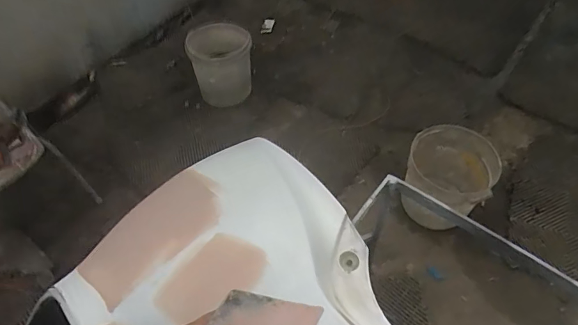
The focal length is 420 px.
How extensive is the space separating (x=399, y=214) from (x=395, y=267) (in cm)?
22.1

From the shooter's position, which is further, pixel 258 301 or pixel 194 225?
pixel 194 225

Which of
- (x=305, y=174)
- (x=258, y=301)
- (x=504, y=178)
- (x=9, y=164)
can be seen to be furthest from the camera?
(x=504, y=178)

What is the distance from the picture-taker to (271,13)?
2.26 meters

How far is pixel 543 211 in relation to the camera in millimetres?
1678

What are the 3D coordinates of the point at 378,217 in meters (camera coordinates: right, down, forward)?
(0.149, 0.091, 0.695)

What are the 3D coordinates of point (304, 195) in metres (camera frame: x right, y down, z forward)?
(0.021, 0.047, 0.593)

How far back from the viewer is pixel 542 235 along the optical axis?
5.269 feet

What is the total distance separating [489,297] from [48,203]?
166.4 cm

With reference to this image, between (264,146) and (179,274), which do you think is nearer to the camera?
(179,274)

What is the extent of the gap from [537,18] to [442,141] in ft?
4.40

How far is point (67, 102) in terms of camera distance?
1.97m

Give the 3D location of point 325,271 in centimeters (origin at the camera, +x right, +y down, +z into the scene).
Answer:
(4.7, 14.0, 53.8)

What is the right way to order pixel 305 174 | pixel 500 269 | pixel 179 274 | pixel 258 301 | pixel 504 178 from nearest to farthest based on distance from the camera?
pixel 258 301
pixel 179 274
pixel 305 174
pixel 500 269
pixel 504 178

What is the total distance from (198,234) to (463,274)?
131.2 centimetres

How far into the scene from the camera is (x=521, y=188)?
1.74 metres

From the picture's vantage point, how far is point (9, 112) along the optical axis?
1401 mm

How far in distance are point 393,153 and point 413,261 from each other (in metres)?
0.52

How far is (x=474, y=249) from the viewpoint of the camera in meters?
1.58

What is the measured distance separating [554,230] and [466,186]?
35.2 cm

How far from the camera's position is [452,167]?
1.71 m

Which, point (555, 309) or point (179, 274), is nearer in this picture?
point (179, 274)

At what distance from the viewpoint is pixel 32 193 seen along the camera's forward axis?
1.57 m
